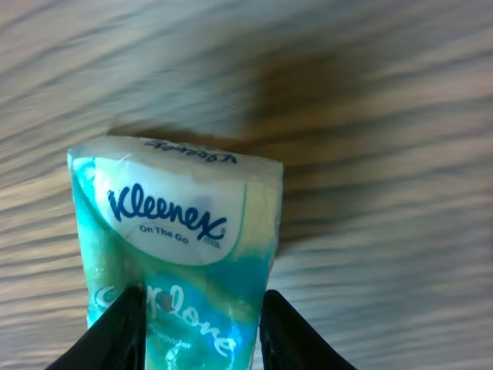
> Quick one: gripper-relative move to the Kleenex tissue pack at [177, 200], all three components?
0.8 centimeters left, then 3.4 centimeters up, then 0.1 centimeters back
